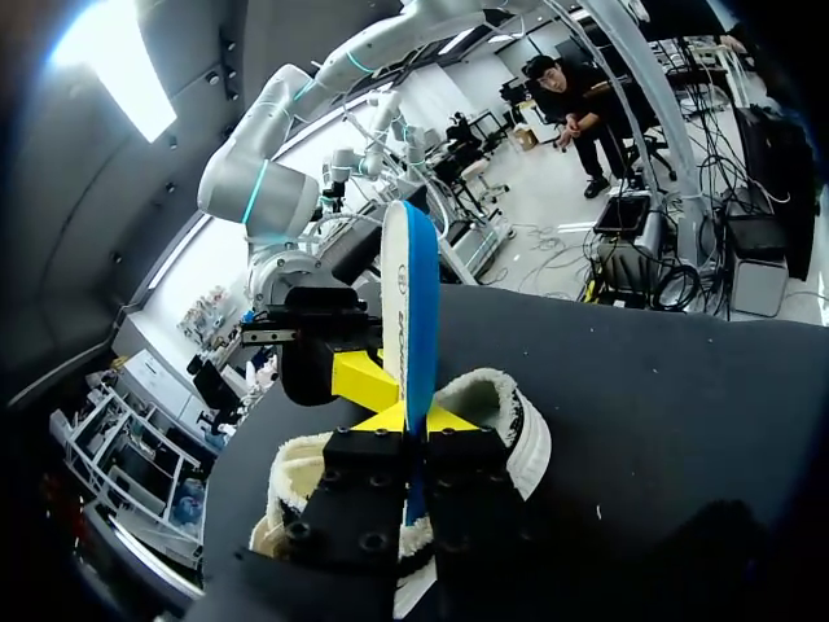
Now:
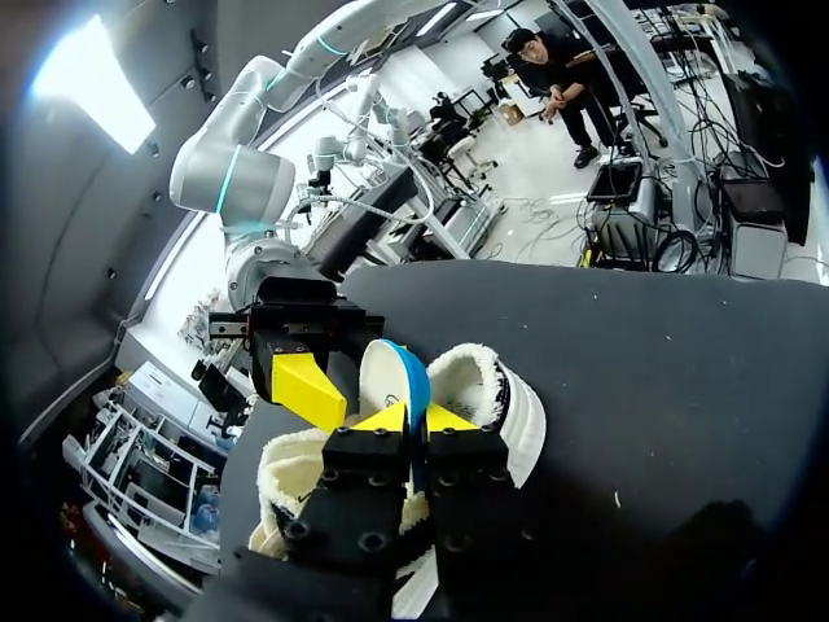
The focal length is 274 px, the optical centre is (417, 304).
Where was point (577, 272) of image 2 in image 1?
[582, 306]
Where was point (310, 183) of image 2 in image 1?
[324, 193]
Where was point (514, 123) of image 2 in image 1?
[528, 149]
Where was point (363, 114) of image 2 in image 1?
[382, 130]
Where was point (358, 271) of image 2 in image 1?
[367, 285]
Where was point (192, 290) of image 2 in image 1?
[196, 286]
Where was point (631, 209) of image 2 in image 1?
[636, 242]
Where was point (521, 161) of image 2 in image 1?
[532, 187]
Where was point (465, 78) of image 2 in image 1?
[483, 100]
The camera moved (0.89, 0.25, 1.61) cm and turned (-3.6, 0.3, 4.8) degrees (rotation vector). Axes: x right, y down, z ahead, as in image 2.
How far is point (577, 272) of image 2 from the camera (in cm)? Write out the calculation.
In image 1: (582, 306)
Lens distortion: too large to triangulate
Depth by eye ≈ 17.6 cm
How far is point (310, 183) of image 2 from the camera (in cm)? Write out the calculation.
In image 1: (324, 193)
Lens distortion: too large to triangulate
Depth by eye ≈ 129.9 cm
